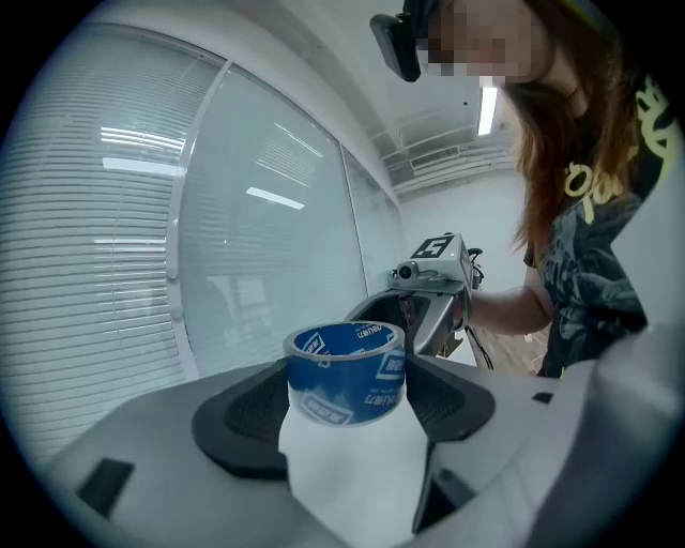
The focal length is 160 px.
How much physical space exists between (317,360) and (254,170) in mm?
748

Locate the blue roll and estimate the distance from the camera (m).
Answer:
(345, 378), 0.080 m

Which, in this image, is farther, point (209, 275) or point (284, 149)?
point (284, 149)

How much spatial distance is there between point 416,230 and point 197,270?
338.2cm

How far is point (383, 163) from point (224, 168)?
3.094m

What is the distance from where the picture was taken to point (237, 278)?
1.496ft

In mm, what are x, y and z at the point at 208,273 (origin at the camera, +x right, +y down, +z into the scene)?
(-394, -6, 381)

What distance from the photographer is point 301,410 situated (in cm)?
8.3

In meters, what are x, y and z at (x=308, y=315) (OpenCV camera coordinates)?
(-0.163, 0.177, 0.697)

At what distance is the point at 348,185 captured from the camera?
1.226 meters

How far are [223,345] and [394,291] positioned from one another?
0.489m

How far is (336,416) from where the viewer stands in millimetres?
80

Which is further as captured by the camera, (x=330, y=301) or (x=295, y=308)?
(x=330, y=301)

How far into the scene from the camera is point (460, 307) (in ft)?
0.540

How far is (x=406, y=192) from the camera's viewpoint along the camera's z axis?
9.774ft

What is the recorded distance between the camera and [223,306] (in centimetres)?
40.5

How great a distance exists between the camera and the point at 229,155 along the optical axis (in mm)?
443

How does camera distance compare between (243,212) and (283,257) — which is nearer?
(243,212)
